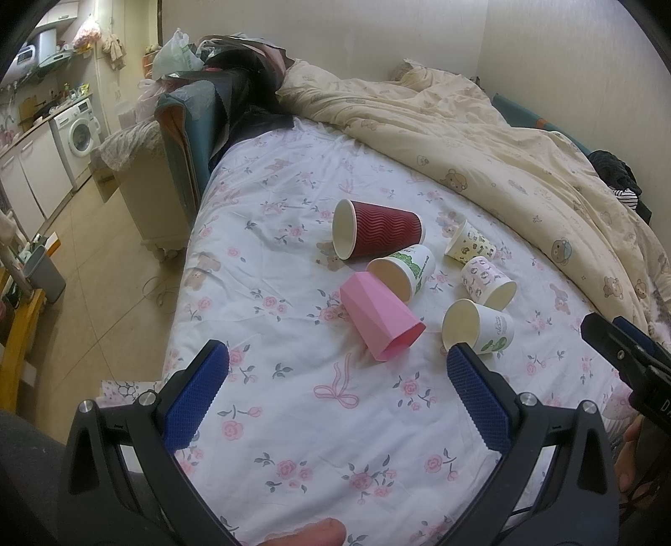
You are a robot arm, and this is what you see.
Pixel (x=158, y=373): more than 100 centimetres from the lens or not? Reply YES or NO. NO
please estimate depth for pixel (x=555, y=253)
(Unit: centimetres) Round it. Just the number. 38
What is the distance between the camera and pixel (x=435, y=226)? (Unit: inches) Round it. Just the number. 18
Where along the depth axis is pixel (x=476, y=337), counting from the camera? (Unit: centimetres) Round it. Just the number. 24
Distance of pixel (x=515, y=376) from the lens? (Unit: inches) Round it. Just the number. 10
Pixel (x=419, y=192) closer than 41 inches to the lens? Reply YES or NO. YES
